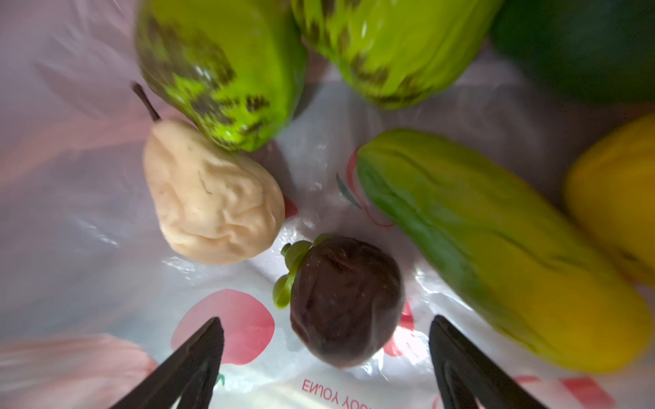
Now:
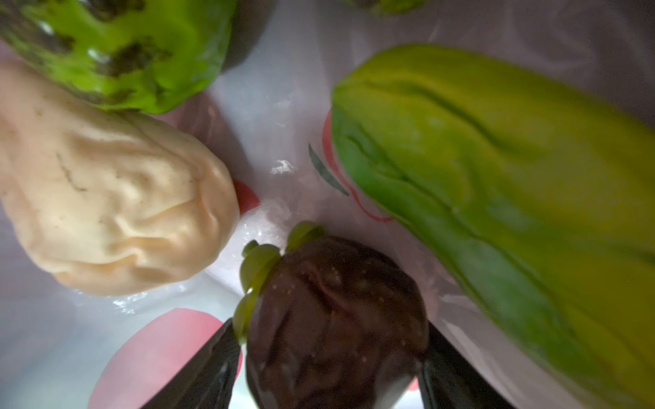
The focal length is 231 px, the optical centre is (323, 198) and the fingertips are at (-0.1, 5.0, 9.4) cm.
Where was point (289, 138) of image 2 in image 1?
[323, 169]
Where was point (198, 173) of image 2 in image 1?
[265, 188]
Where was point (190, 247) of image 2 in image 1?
[259, 234]
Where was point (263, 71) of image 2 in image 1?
[309, 125]
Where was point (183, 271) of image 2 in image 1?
[253, 249]
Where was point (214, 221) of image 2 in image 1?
[273, 219]
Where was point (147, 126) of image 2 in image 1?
[239, 158]
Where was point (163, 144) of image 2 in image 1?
[247, 169]
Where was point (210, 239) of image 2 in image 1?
[271, 230]
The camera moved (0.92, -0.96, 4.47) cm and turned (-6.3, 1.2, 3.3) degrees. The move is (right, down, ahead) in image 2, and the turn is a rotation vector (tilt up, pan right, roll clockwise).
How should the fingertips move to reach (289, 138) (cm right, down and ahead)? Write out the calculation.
In image 1: (323, 169)
Lens distortion: small
With the camera's turn undone = (323, 169) rotated by (6.3, -1.2, -3.3) degrees = (316, 143)
Shift in x = 316 − 289 = 27 px
Pixels from centre = 316 − 323 = -7 px
Depth = (focal length × move right − pixels from centre × move ahead) / shift = (231 × 0.92 − (-7) × 4.47) / 27 = (212.52 − (-31.29)) / 27 = 243.81 / 27 = 9.0 cm
Right of the camera ≈ -1.3 cm
Down from the camera ≈ -2.2 cm
From the fingertips = (right, down, depth) − fingertips = (-1.3, -2.2, 9.0) − (-0.1, 5.0, 9.4) = (-1.2, -7.2, -0.4) cm
Between the fingers? no
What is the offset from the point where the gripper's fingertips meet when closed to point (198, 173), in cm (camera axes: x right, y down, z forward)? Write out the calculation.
In image 1: (265, 188)
Lens distortion: small
With the camera's turn undone = (265, 188) rotated by (6.3, -1.2, -3.3) degrees = (258, 166)
Shift in x = 258 − 198 = 60 px
Pixels from centre = 258 − 323 = -65 px
Depth = (focal length × move right − pixels from centre × move ahead) / shift = (231 × 0.92 − (-65) × 4.47) / 60 = (212.52 − (-290.55)) / 60 = 503.07 / 60 = 8.4 cm
Right of the camera = (x − centre x) × depth / focal length = (198 − 323) × 8.4 / 231 = -4.5 cm
Down from the camera = (y − centre y) × depth / focal length = (173 − 198) × 8.4 / 231 = -0.9 cm
From the fingertips = (right, down, depth) − fingertips = (-4.5, -0.9, 8.4) − (-0.1, 5.0, 9.4) = (-4.4, -5.9, -1.0) cm
Between the fingers? no
